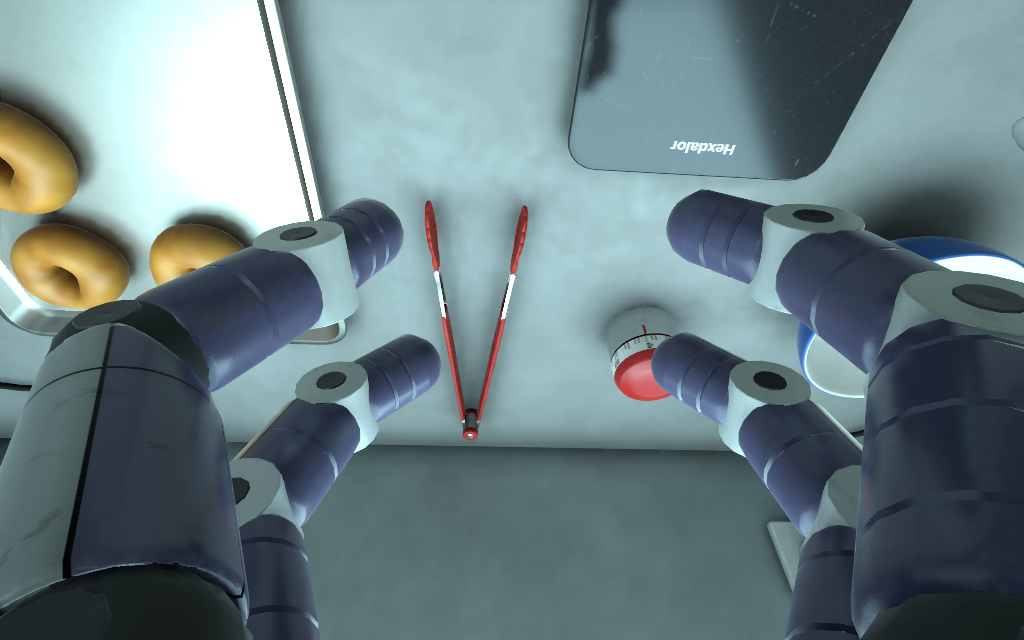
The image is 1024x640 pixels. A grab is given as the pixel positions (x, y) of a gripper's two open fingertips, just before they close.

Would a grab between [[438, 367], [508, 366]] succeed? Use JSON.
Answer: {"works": true}

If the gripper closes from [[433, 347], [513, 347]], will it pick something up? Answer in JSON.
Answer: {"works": true}

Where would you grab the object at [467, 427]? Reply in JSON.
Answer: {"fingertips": [[438, 345], [508, 346]]}

